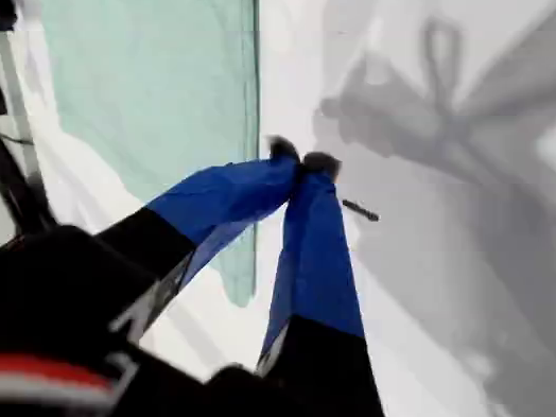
The camera's distance to the shirt seen at (x=159, y=81) is greater than its distance to the spot at (x=395, y=357) by 3.5 inches.
The camera's distance to the spot at (x=68, y=120) is greater than its distance to the spot at (x=500, y=201) by 11.8 inches.
The camera's distance to the spot at (x=268, y=120) is greater than its distance to the spot at (x=516, y=143) by 3.3 inches.
Comparing how far the spot at (x=291, y=51) and the spot at (x=213, y=138) are from the camera, the farther is the spot at (x=213, y=138).
The 3D distance between the spot at (x=500, y=201) and the shirt seen at (x=159, y=81) comes to 7.8 inches.
